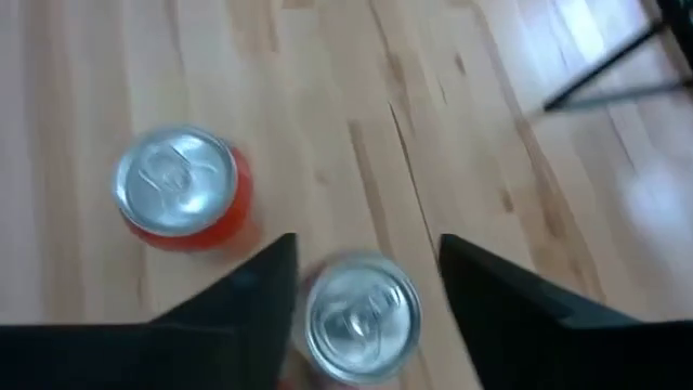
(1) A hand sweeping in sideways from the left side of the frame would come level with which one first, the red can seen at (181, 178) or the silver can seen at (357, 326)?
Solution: the red can
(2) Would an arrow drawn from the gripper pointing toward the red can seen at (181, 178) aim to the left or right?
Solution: left
